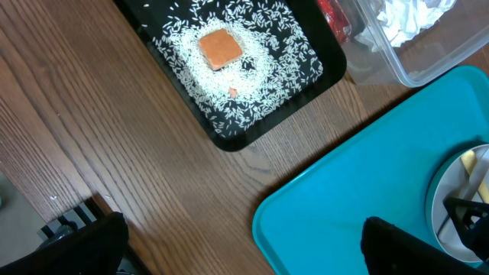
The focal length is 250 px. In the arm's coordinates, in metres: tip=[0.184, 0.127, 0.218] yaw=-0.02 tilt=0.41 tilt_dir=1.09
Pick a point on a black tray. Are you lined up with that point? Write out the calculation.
Black tray: at (140, 15)
Going straight down, the gripper lands at: (211, 148)
Error right in the picture ≈ -0.081 m
Error up in the picture ≈ 0.156 m
Picture right, in the arm's axes = (cos(yaw), sin(yaw)) = (cos(-0.02), sin(-0.02)) = (1.000, -0.020)
Picture up, in the arm's axes = (-sin(yaw), cos(yaw)) = (0.020, 1.000)
Move = error right × picture right + error up × picture up = -0.081 × (1.000, -0.020) + 0.156 × (0.020, 1.000) = (-0.078, 0.158) m
Goal = tip + move = (0.184, 0.127) + (-0.078, 0.158) = (0.106, 0.285) m
Distance to move = √((-0.078)² + 0.158²) = 0.176 m
Lined up (within 0.02 m)? 0.176 ≥ 0.02, so no
